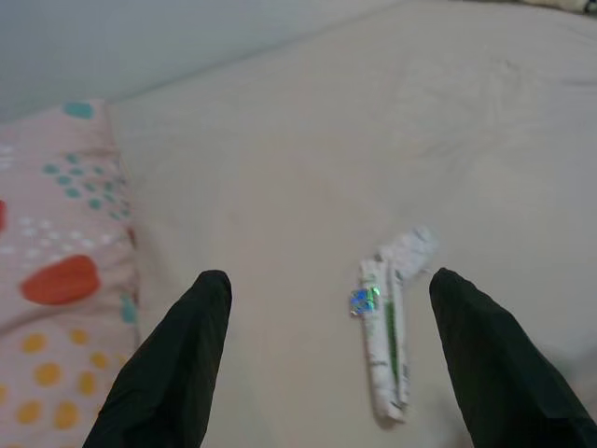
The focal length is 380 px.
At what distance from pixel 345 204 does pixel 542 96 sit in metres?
0.348

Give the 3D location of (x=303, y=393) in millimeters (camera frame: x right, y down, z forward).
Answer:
(3, 132, 298)

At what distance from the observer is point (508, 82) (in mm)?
579

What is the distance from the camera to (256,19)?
2.780ft

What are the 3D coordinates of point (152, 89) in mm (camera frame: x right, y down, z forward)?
(-326, -305, 831)

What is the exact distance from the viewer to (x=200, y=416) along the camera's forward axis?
0.075 metres

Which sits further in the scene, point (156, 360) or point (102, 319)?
point (102, 319)

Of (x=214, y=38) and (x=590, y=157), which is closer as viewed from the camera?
(x=590, y=157)

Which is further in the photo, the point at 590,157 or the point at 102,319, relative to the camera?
the point at 590,157

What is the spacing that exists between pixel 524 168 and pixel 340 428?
1.173ft

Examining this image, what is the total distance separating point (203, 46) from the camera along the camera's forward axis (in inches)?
32.96

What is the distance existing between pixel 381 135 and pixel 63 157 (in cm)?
39.8

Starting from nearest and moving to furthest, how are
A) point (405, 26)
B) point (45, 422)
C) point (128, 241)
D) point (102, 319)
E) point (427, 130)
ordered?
point (45, 422) → point (102, 319) → point (128, 241) → point (427, 130) → point (405, 26)

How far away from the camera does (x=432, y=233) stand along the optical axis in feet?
1.280

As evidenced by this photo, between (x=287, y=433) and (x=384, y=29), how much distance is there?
83.9 centimetres

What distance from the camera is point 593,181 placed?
40.2 centimetres

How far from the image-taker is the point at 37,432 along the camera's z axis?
8.09 inches

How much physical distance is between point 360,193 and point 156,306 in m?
0.261

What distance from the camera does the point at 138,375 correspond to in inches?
2.54

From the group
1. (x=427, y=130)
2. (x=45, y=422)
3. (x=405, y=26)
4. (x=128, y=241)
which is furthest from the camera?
(x=405, y=26)

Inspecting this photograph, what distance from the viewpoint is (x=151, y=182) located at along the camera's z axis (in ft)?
1.808

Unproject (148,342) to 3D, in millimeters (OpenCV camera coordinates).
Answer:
(-29, 22, 72)
